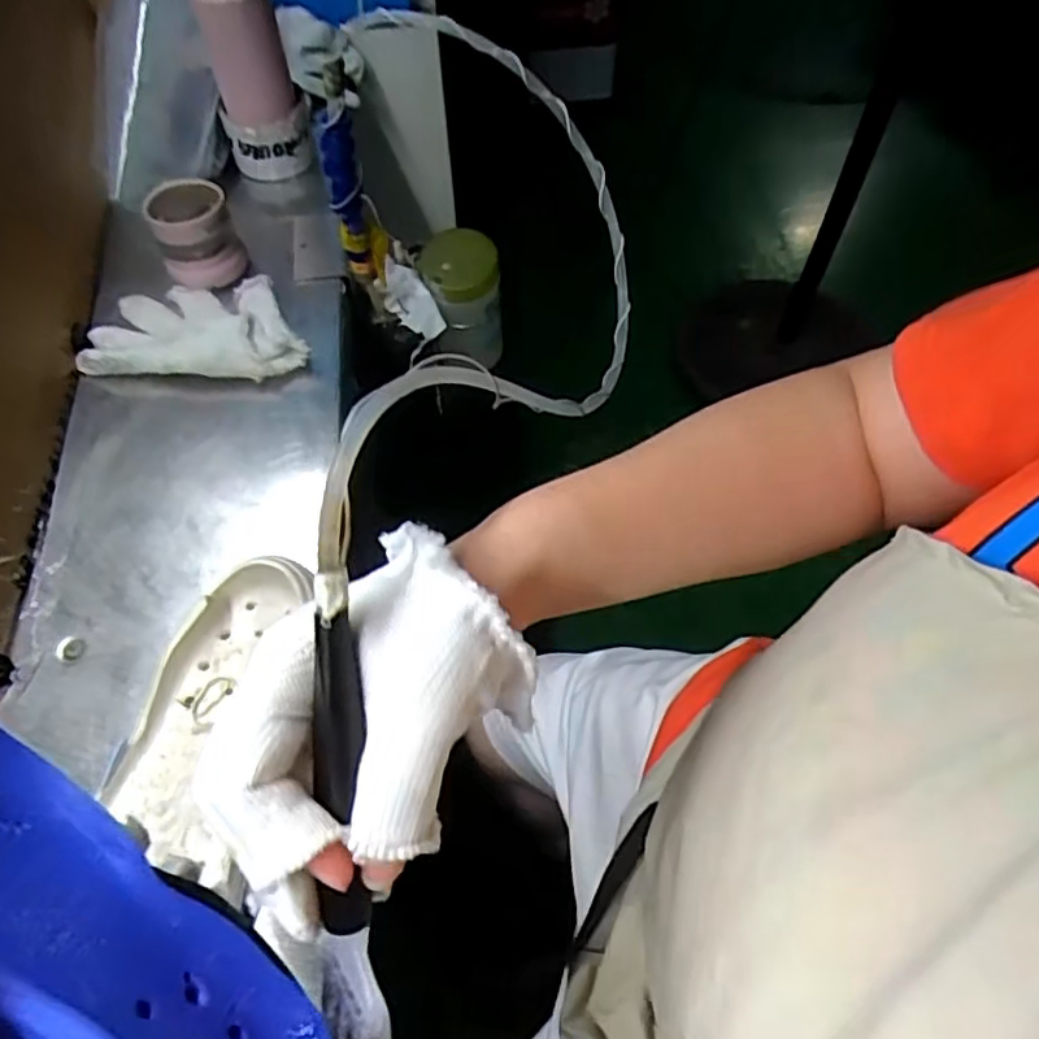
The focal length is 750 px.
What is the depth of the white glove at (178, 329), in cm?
62.9
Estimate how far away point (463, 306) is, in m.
0.741
